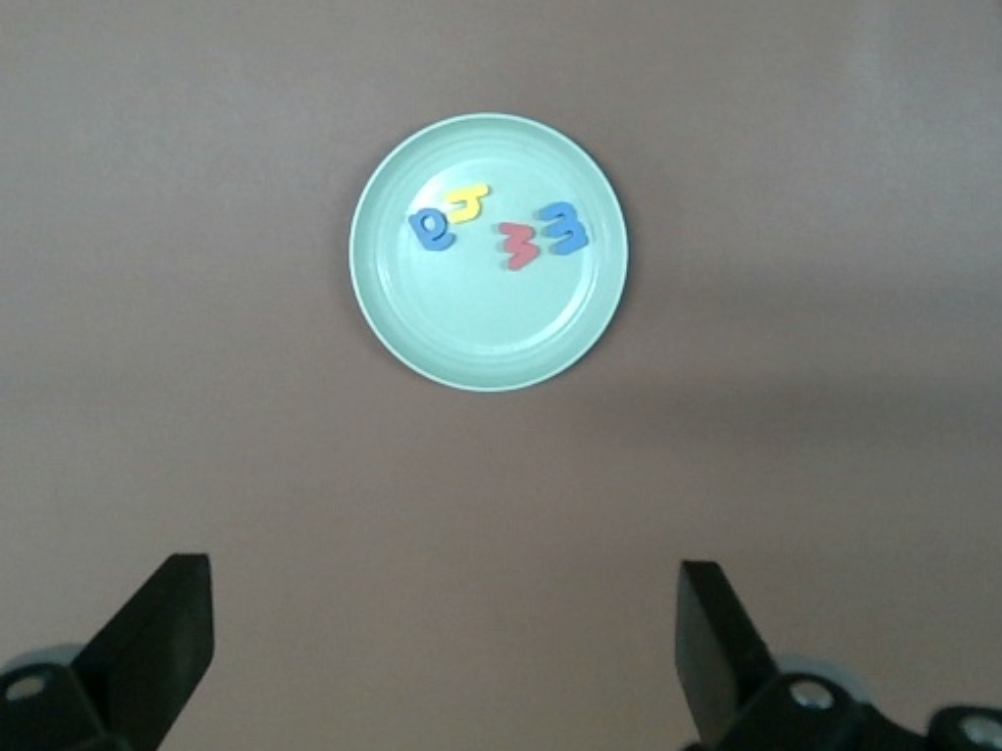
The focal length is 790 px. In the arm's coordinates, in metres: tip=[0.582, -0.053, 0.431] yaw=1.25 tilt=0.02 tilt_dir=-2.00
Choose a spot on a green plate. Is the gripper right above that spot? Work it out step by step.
Green plate: pixel (482, 313)
Spot straight below the gripper: (494, 334)
Offset right in the image ≈ -0.009 m
Offset up in the image ≈ 0.016 m
Image right, in the arm's axes = (cos(yaw), sin(yaw)) = (cos(1.25), sin(1.25)) = (0.315, 0.949)
Image up, in the arm's axes = (-sin(yaw), cos(yaw)) = (-0.949, 0.315)
Move = offset right × image right + offset up × image up = -0.009 × (0.315, 0.949) + 0.016 × (-0.949, 0.315) = (-0.018, -0.004) m
New position = tip + move = (0.582, -0.053) + (-0.018, -0.004) = (0.564, -0.057) m
Distance to move = √((-0.018)² + (-0.004)²) = 0.018 m
Lined up (within 0.02 m)? 0.018 < 0.02, so yes
